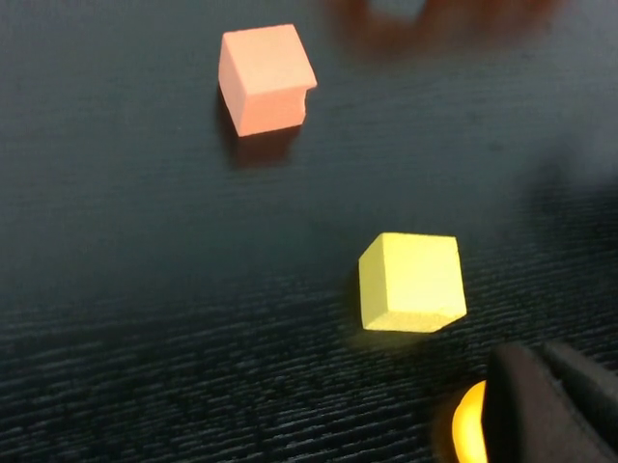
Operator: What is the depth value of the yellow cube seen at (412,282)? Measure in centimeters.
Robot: 25.7 cm
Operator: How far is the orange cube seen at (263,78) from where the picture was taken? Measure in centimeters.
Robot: 28.5 cm
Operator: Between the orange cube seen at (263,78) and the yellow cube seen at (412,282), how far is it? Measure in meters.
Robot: 0.122 m
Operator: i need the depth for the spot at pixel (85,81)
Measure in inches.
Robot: 12.1 in
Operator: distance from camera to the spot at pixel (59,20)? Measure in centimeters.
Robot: 32.0 cm
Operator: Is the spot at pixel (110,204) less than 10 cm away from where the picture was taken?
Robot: no
